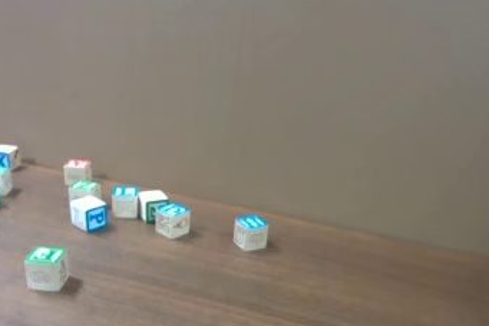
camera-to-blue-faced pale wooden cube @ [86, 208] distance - 53.9 cm
